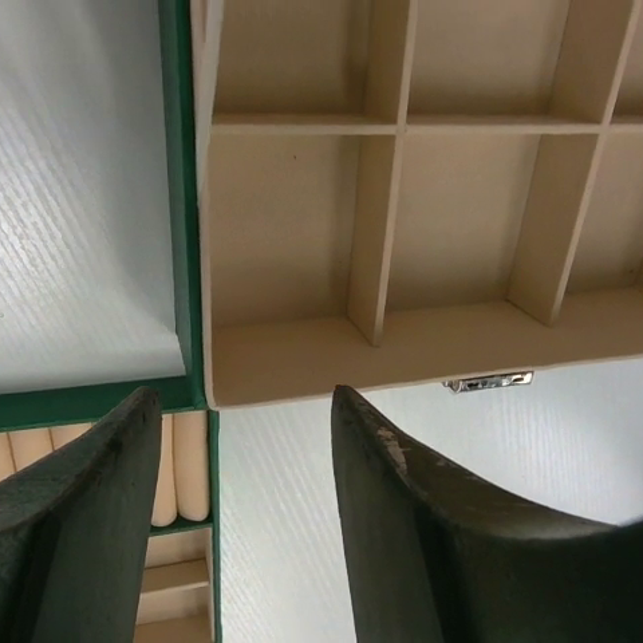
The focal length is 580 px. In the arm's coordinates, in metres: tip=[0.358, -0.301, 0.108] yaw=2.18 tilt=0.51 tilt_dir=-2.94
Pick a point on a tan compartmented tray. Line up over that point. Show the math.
Tan compartmented tray: pixel (504, 188)
Spot straight below the gripper: (221, 340)
Error right in the picture: about 0.135 m
Error up in the picture: about 0.030 m
Picture right, in the arm's axes = (cos(yaw), sin(yaw)) = (cos(2.18), sin(2.18)) = (-0.572, 0.820)
Picture up, in the arm's axes = (-sin(yaw), cos(yaw)) = (-0.820, -0.572)
Move = error right * picture right + error up * picture up = 0.135 * (-0.572, 0.820) + 0.030 * (-0.820, -0.572) = (-0.102, 0.094) m
Target = tip + move = (0.358, -0.301) + (-0.102, 0.094) = (0.256, -0.207) m
Distance to move = sqrt((-0.102)^2 + 0.094^2) = 0.139 m
Lined up to begin with (within 0.02 m)? 0.139 >= 0.02, so no
